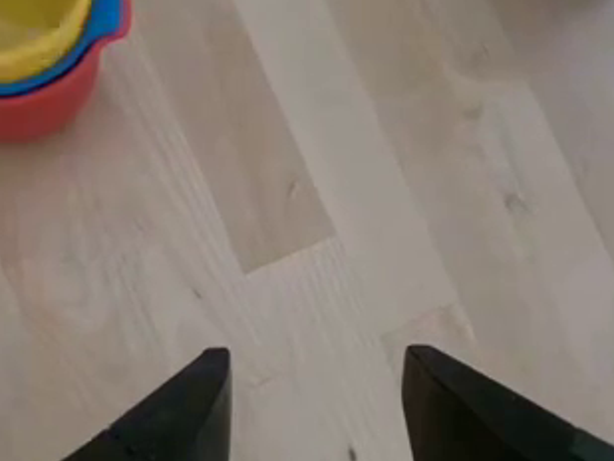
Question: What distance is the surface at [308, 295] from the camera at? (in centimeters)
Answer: Close to 29.0cm.

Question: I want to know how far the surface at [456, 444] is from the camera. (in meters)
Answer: Looks like 0.085m.

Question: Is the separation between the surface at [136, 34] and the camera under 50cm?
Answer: yes

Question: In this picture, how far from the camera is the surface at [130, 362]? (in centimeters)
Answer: About 25.7cm from the camera.

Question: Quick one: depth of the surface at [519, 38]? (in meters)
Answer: About 0.364m from the camera.

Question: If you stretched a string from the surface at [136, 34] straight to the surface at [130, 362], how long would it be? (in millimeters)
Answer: Straight line: 146mm.

